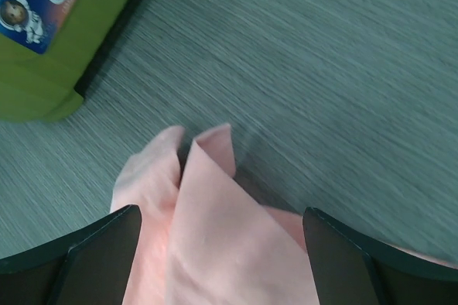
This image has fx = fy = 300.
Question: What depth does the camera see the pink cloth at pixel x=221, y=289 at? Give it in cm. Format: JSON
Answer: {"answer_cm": 19.2}

